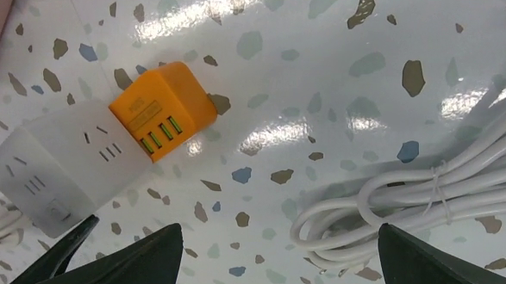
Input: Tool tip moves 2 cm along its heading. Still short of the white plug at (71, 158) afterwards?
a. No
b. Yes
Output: b. Yes
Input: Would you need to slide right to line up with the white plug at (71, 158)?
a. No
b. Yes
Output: a. No
